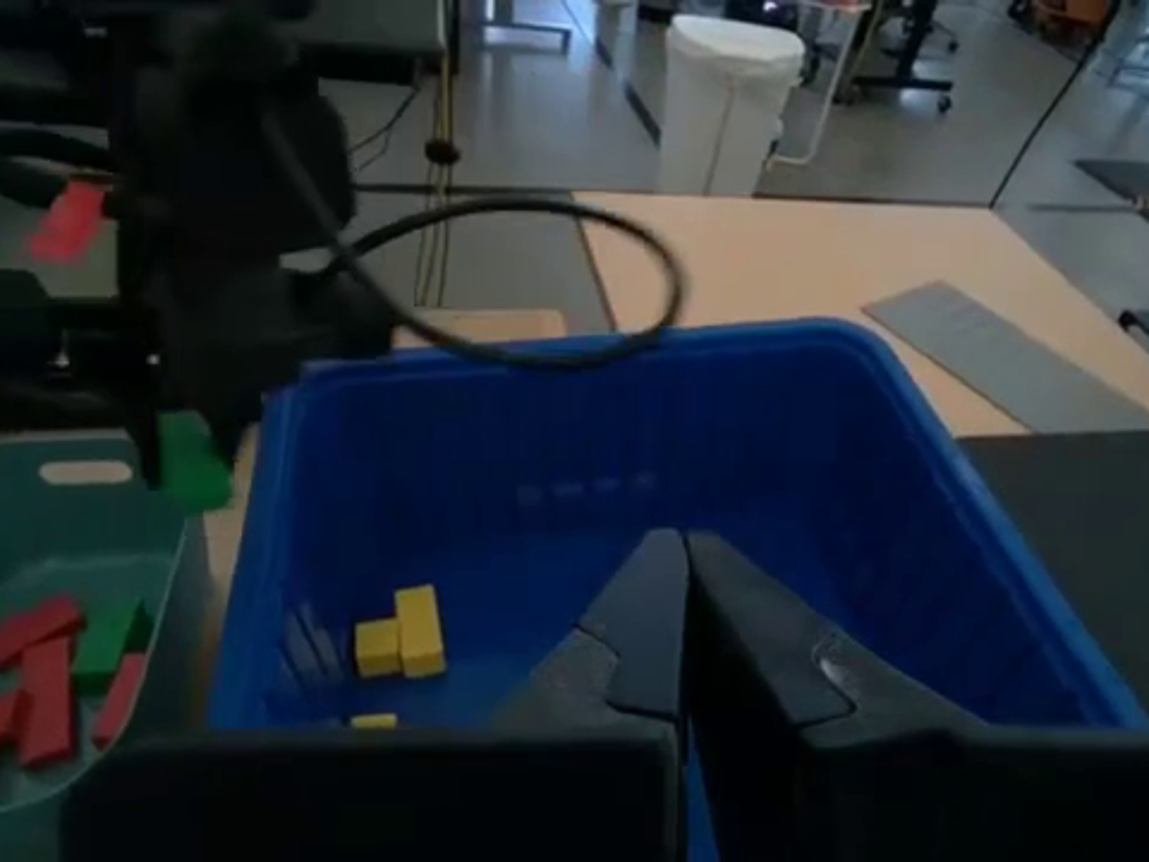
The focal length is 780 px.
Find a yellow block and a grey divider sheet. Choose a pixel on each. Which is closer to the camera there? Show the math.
Yellow block: pixel (422, 650), depth ~ 56.3 cm
Grey divider sheet: pixel (1044, 391), depth ~ 93.8 cm
Depths: 56.3 < 93.8
Closer to the camera: yellow block
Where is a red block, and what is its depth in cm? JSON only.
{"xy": [56, 618], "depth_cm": 56.0}
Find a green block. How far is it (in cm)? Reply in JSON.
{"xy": [118, 626], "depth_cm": 55.3}
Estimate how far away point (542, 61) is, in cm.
383.5
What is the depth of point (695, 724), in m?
0.093
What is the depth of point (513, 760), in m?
0.035
